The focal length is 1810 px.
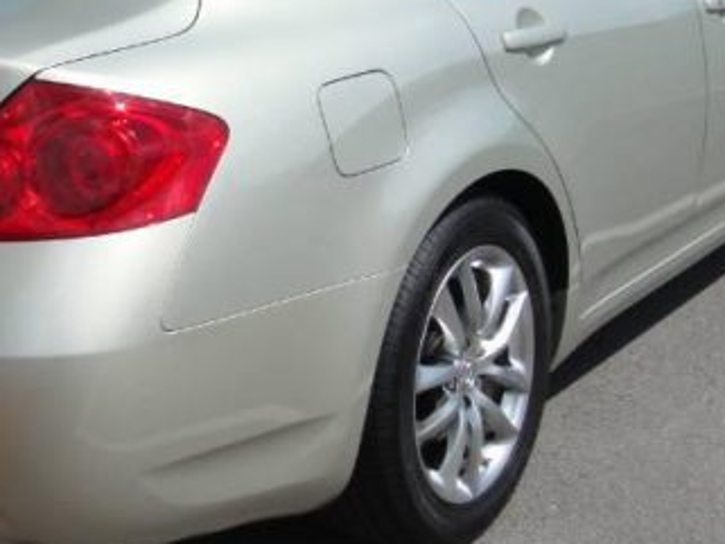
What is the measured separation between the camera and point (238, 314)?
3.12m

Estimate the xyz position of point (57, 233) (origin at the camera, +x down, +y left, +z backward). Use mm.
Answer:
(-63, 501, -2941)

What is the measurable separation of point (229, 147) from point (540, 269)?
113cm

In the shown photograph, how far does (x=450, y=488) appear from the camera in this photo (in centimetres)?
380

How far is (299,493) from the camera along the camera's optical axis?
3372mm

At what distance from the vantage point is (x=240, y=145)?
10.3 ft

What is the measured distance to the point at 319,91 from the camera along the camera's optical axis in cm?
333

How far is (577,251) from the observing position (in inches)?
165

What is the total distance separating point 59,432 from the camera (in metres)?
2.93

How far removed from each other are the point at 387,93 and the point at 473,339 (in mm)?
625

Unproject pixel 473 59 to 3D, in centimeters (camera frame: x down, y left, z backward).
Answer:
(-44, -23, -377)

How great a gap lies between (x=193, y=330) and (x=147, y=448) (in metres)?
0.21

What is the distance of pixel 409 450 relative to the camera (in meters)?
3.60

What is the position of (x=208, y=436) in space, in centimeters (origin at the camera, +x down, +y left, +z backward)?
(29, 27, -314)

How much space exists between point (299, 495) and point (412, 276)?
1.57 feet

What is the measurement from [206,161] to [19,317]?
428 millimetres

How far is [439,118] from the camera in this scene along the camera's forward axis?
3.61 meters
